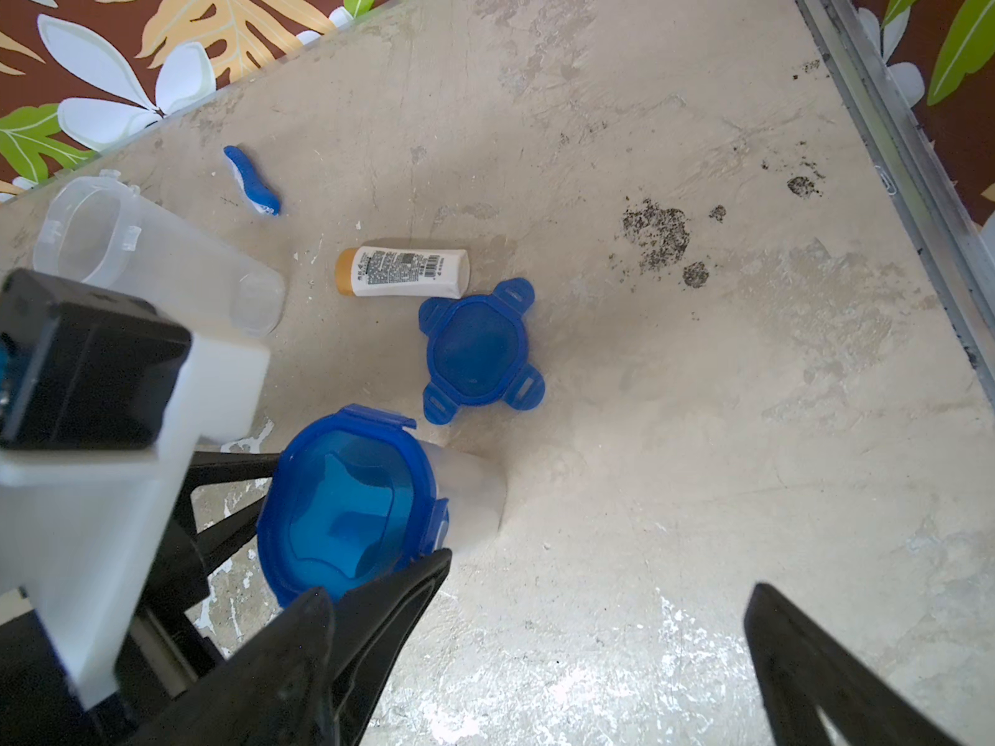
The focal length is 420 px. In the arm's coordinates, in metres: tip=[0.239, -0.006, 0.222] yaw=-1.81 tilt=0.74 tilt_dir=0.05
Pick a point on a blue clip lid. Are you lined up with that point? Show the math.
Blue clip lid: at (347, 510)
Going straight down, the gripper lands at: (613, 524)
Offset right in the image ≈ -0.103 m
Offset up in the image ≈ 0.014 m
Image right, in the arm's axes = (cos(yaw), sin(yaw)) = (cos(-1.81), sin(-1.81)) = (-0.237, -0.972)
Image up, in the arm's axes = (-sin(yaw), cos(yaw)) = (0.972, -0.237)
Move = offset right × image right + offset up × image up = -0.103 × (-0.237, -0.972) + 0.014 × (0.972, -0.237) = (0.038, 0.097) m
Target = tip + move = (0.239, -0.006) + (0.038, 0.097) = (0.277, 0.091) m
Length of the move = √(0.038² + 0.097²) = 0.104 m
Lined up (within 0.02 m)? 0.104 ≥ 0.02, so no
